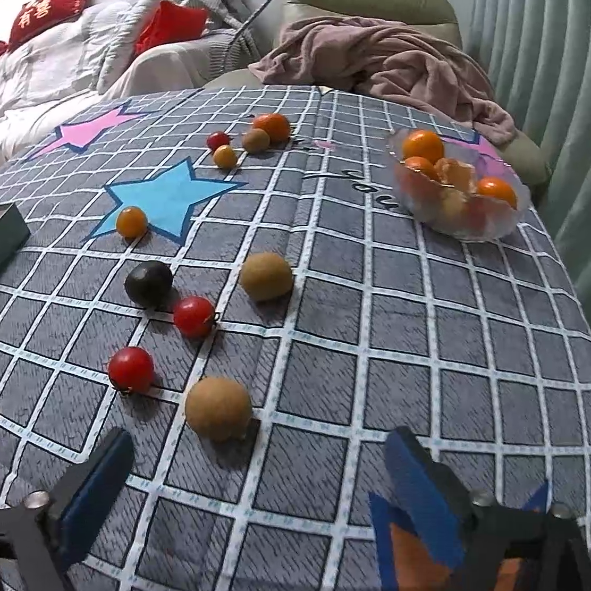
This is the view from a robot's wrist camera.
Imagine arms parked at each side of the frame. Which arm, left or right, would need to stretch less to reach the dark fruit at (149, 281)?
Answer: left
By the rule that equal-sized things look smaller with distance, which of two equal-sized objects at these positions would seem largest, the tan round fruit at (217, 406) or the blue star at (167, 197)?
Answer: the tan round fruit
Would nudging the camera leftward bring the dark fruit at (149, 281) closer to the middle of the view?
Answer: yes
Does the blue star appear somewhere other than right of the photo's centre?
Answer: yes
From the viewpoint of someone looking out from the camera, is the blue star on their right or left?
Answer: left
